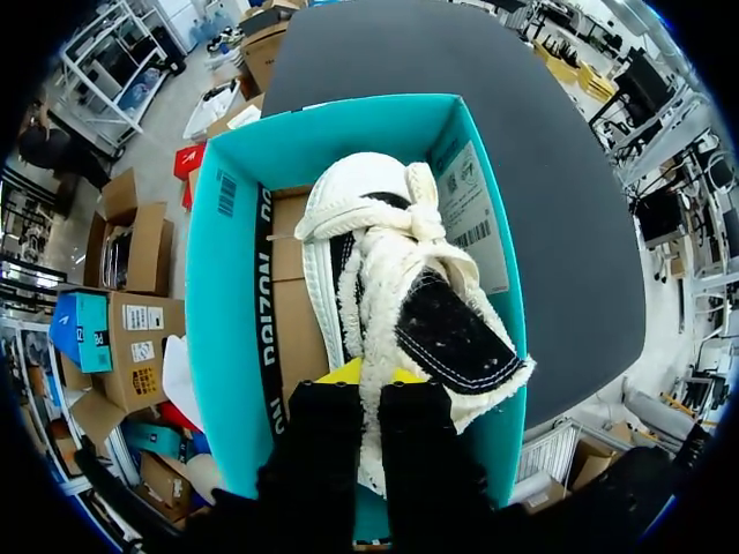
The distance from the camera to pixel [539, 170] is 29.4 centimetres.
Seen from the camera, of the shoe @ [381, 254] and the teal shoebox @ [225, 323] the further one is the teal shoebox.
Pixel [485, 81] lies at roughly 32.8 centimetres from the camera.
Pixel [359, 136] sits 19.5 centimetres from the camera.
